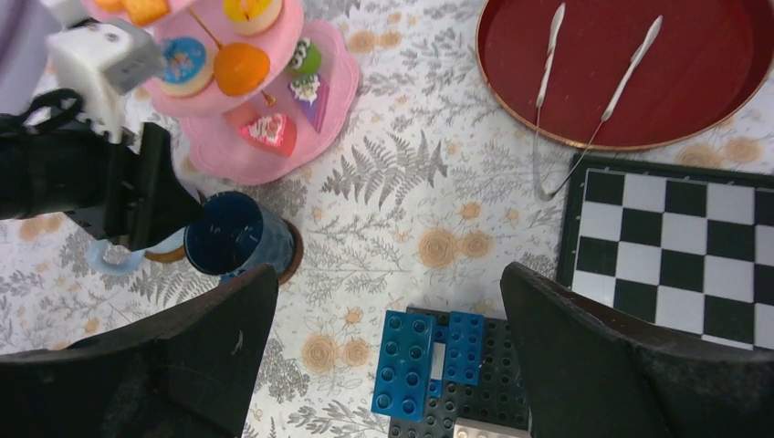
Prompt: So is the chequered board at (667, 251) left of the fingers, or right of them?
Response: right

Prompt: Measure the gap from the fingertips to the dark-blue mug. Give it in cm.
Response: 36.1 cm

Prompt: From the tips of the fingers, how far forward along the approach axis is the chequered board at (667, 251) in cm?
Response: 13.0 cm

